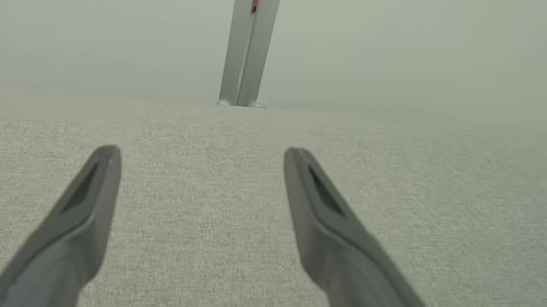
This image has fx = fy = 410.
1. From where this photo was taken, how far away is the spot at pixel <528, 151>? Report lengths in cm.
53.9 centimeters
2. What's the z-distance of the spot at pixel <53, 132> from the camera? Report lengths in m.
0.342 meters
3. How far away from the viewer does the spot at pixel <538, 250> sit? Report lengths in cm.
35.6 centimeters
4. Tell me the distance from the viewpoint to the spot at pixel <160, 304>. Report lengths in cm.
22.4 centimeters
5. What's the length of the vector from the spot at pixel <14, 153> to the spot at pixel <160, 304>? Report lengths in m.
0.186 meters
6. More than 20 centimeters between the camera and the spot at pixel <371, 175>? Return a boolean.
true
